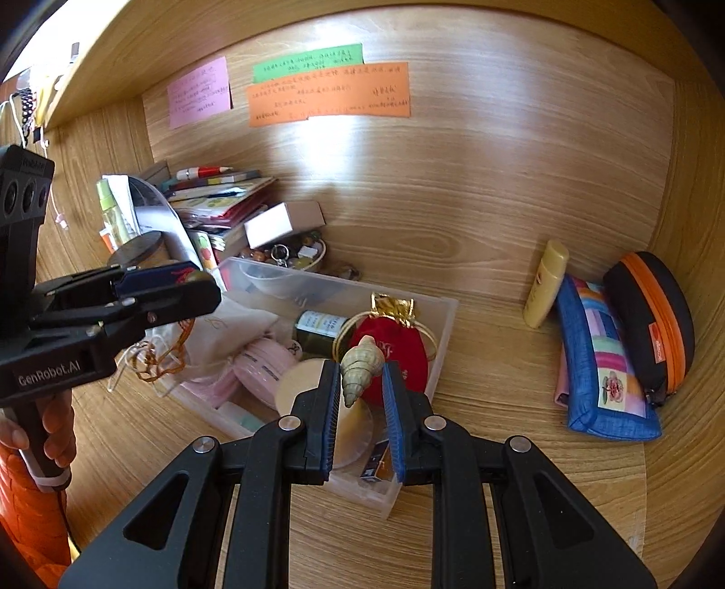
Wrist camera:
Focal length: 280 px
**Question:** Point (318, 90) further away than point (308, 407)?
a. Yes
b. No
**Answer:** a

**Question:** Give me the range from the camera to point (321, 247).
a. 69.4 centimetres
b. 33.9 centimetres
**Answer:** b

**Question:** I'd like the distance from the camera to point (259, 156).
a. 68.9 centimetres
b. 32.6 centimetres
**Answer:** b

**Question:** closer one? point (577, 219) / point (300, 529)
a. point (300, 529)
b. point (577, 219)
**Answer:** a

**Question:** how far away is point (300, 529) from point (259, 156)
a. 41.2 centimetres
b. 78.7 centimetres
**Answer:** a

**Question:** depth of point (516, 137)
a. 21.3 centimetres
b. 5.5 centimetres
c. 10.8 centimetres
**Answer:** a

